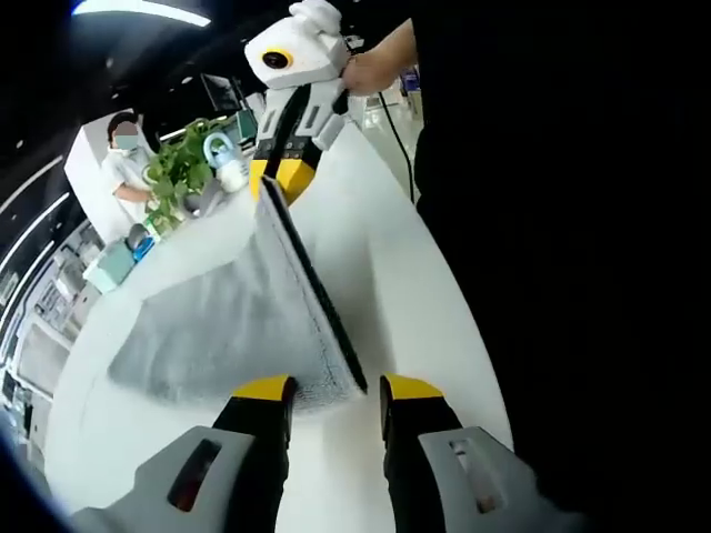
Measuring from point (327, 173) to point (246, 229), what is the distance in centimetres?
20.3

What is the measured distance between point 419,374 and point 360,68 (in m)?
0.259

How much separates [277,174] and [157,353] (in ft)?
0.743

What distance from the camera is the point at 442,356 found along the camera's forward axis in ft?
0.411

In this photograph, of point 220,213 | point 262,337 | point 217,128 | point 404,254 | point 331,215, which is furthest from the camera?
point 217,128

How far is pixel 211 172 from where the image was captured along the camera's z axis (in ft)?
1.853

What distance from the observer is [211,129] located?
22.64 inches

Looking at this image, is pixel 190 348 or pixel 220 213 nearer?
pixel 190 348

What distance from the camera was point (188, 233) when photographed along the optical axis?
0.528 metres

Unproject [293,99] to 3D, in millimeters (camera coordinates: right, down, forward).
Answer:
(-47, -156, 170)

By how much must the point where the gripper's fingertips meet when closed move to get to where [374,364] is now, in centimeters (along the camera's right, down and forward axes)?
(2.1, 0.8, 1.2)

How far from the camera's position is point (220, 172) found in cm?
60.0

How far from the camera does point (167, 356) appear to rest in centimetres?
17.8

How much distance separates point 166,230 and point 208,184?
0.857 feet

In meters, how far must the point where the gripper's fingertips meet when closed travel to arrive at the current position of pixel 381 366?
0.028

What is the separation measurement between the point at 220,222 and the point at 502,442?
56.6 centimetres

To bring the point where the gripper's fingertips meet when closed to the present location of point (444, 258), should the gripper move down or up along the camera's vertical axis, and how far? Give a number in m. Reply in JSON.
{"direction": "up", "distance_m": 0.061}

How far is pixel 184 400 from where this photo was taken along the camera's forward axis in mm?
140

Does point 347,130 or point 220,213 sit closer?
point 220,213

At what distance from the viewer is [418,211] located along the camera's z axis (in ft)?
0.829

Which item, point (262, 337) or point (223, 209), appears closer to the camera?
point (262, 337)

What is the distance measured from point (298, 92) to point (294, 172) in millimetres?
90

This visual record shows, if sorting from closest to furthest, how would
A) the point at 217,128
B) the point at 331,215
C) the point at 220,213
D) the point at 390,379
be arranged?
the point at 390,379
the point at 331,215
the point at 220,213
the point at 217,128

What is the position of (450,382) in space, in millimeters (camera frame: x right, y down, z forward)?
(59, 63, 112)

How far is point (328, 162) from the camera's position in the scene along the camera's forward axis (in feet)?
1.721

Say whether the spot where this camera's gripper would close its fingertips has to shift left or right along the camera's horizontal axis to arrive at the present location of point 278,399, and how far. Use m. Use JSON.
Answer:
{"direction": "left", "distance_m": 0.025}

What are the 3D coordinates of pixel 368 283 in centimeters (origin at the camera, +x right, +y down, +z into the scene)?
(1.9, 1.1, 19.1)
